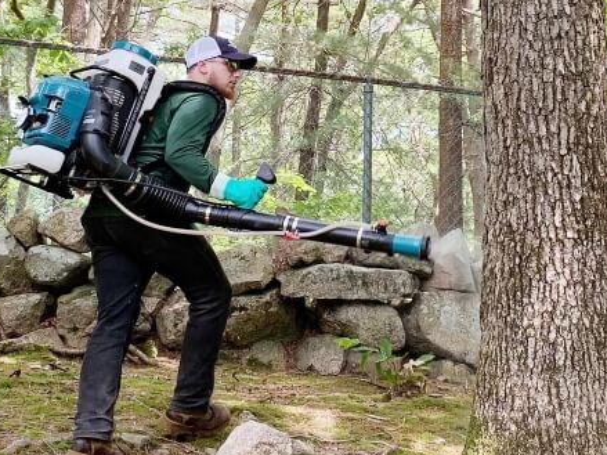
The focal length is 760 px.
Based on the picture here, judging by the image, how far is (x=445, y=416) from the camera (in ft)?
16.6

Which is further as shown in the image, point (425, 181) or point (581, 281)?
point (425, 181)

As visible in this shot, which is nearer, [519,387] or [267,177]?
[519,387]

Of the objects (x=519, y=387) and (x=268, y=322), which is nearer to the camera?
(x=519, y=387)

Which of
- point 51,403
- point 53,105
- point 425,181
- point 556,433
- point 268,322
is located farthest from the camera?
point 425,181

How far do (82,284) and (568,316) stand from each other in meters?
4.58

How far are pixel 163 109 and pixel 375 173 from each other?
286 inches

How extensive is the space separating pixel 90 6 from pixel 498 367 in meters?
9.51

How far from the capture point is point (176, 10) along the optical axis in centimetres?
1884

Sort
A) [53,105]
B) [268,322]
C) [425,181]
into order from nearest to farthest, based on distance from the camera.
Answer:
[53,105] → [268,322] → [425,181]

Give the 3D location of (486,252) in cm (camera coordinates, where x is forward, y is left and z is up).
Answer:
(277, -65, -9)

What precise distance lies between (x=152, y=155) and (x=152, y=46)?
8.03m

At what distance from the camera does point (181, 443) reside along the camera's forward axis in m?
4.02

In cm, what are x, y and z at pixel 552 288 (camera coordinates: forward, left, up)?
(257, -82, -20)

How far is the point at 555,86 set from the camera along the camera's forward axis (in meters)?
2.60

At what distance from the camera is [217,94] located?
387 cm

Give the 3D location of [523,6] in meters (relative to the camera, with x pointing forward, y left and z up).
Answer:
(2.63, -0.75, 0.76)

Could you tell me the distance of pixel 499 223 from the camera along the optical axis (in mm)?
2683

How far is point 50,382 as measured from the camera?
4.97m

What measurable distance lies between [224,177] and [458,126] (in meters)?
6.64

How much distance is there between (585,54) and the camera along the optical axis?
103 inches

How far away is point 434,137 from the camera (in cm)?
1137

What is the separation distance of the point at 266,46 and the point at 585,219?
837cm
